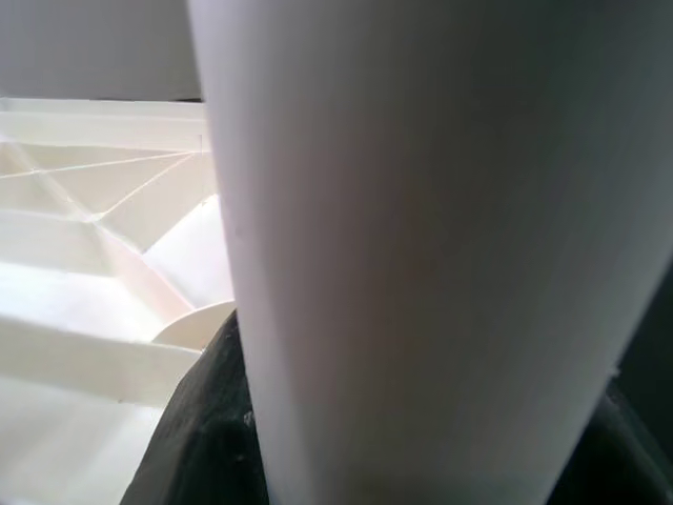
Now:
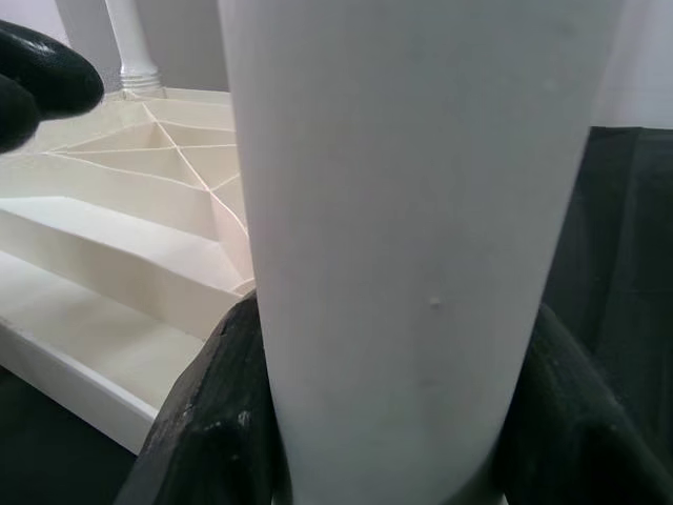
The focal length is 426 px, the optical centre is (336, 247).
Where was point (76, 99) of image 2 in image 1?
out of view
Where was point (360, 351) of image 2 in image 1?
out of view
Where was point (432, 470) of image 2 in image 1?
out of view
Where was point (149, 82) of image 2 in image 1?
out of view
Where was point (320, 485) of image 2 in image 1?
out of view
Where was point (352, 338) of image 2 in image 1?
out of view
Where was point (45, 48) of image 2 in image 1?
out of view
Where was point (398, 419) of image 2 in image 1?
out of view
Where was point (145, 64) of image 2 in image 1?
out of view
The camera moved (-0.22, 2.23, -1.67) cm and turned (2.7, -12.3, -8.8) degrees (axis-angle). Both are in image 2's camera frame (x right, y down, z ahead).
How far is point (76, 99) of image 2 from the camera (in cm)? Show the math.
In image 1: out of view, so can't triangulate
Depth ≈ 12.2 cm
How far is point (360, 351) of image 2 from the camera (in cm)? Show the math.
In image 1: out of view, so can't triangulate
Depth ≈ 5.3 cm
